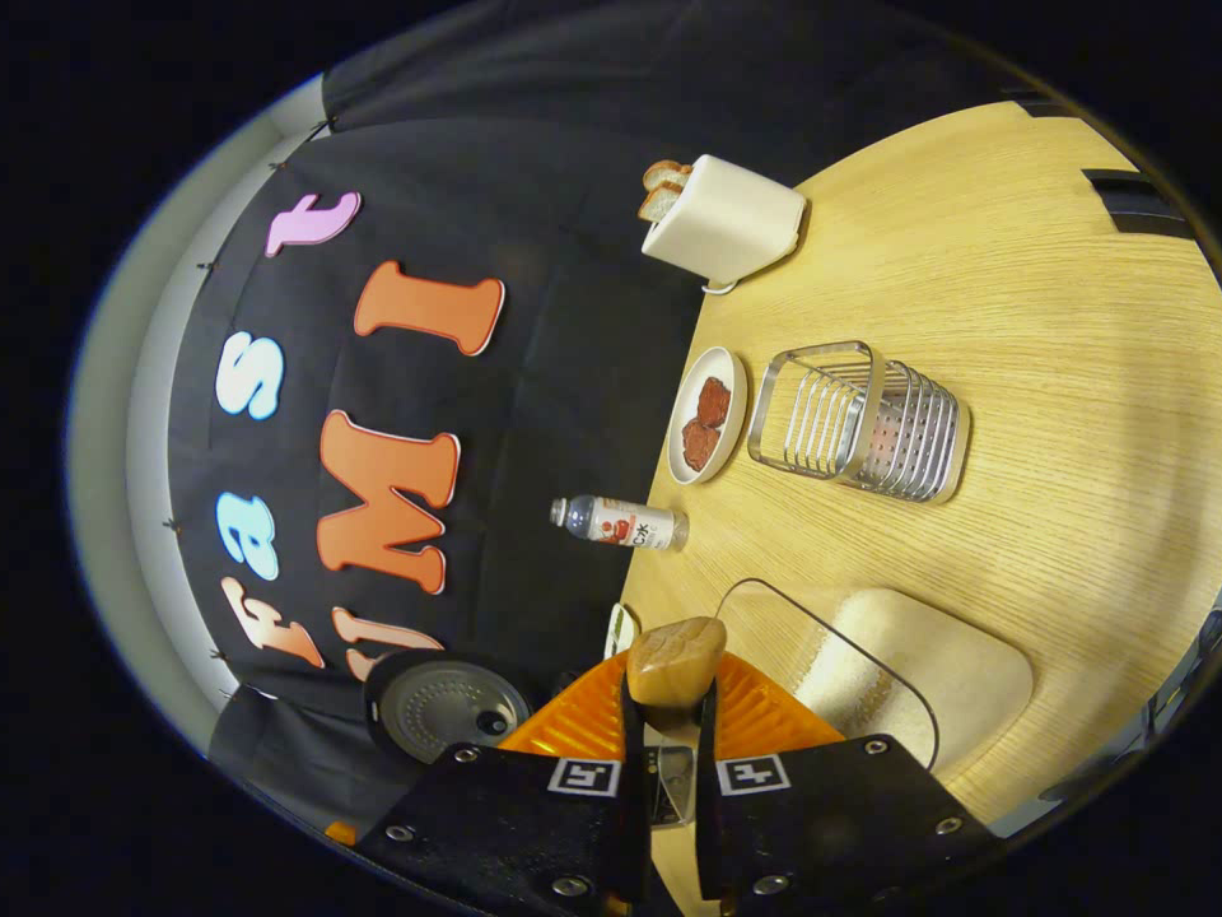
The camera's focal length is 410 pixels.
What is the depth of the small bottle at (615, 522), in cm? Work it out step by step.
Real span ≈ 18.8 cm
Edges: (550, 511), (686, 534)
Span in pixels = √((686 − 550)² + (534 − 511)²) = 138 px
Distance = focal length × real span / span in pixels = 410 × 18.8 / 138 = 55.9 cm
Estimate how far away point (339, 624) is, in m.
0.645
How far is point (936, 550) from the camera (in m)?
0.198
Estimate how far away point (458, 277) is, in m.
0.606
